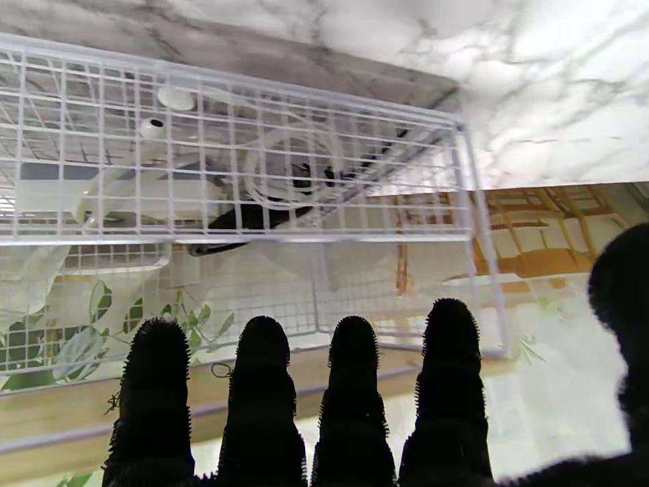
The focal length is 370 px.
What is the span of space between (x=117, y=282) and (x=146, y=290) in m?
0.050

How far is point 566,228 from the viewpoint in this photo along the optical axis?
2.568ft

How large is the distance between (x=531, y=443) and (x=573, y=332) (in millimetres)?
223

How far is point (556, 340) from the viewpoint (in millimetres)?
669

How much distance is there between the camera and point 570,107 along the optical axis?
0.288 m

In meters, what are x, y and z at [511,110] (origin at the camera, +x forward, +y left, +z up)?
(0.285, -0.146, 0.104)

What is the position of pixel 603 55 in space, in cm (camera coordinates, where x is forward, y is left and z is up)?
(22.4, -17.4, 11.7)

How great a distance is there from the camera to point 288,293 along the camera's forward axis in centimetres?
66.2

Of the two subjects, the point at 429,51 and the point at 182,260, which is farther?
the point at 182,260

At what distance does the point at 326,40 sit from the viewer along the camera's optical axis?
194mm

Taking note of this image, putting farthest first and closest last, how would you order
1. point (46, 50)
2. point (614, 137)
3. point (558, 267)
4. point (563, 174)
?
point (558, 267) > point (563, 174) > point (614, 137) > point (46, 50)

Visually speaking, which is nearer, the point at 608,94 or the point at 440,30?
the point at 440,30

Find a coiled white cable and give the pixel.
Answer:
(295,167)

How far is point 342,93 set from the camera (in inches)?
9.52

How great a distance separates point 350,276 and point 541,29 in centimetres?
52.4

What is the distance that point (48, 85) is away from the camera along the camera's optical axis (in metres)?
0.206

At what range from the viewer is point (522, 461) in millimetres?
590

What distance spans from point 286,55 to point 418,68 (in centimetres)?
8.0
